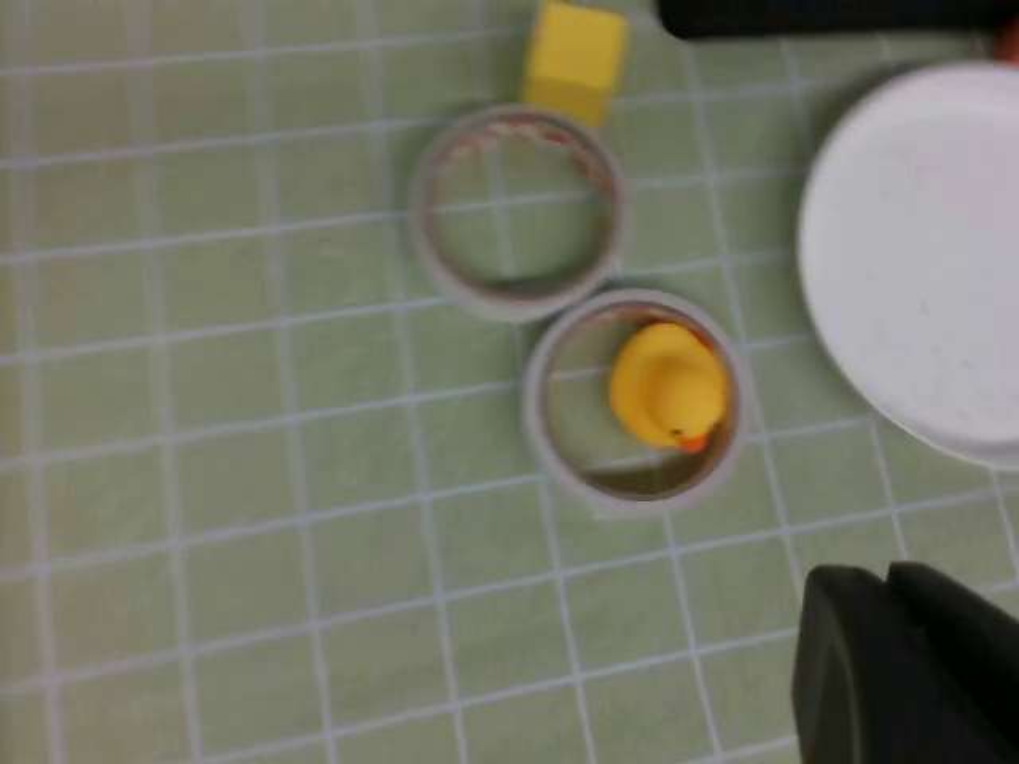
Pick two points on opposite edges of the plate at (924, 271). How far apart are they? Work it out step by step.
Actual span ~ 17.1 cm
Edges: (908, 75), (908, 432)
Span in the image = 432 - 75 = 357 px
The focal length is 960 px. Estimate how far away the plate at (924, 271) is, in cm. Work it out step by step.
Distance from the camera = focal length * actual span / span in the image = 960 * 17.1 / 357 = 46.0 cm
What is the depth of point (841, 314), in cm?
42.6
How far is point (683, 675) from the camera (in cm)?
38.3
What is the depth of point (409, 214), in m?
0.416
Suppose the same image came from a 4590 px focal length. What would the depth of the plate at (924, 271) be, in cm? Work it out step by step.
Distance from the camera = focal length * actual span / span in the image = 4590 * 17.1 / 357 = 219.9 cm
